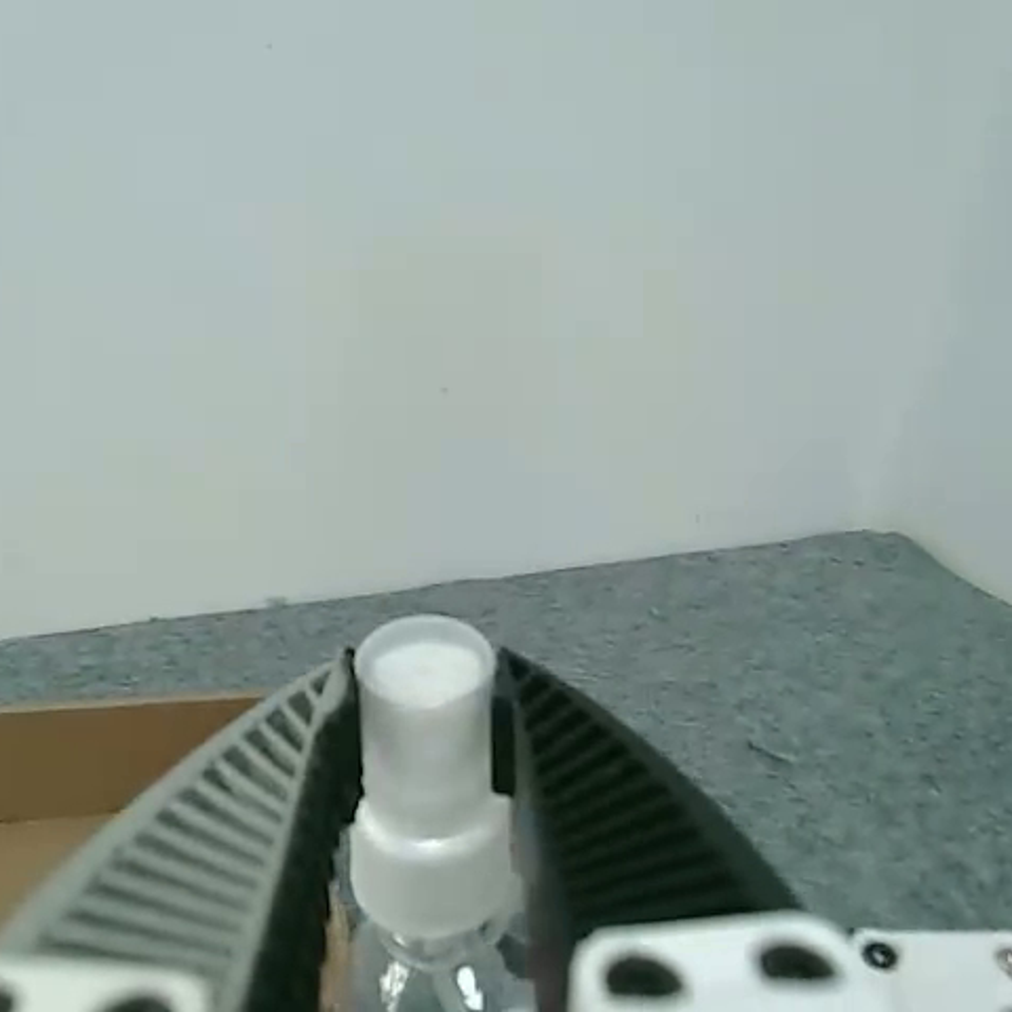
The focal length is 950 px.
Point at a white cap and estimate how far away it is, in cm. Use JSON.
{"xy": [429, 869], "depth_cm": 13.8}
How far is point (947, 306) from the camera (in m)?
0.743
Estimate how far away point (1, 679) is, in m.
0.525
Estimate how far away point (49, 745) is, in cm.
41.4
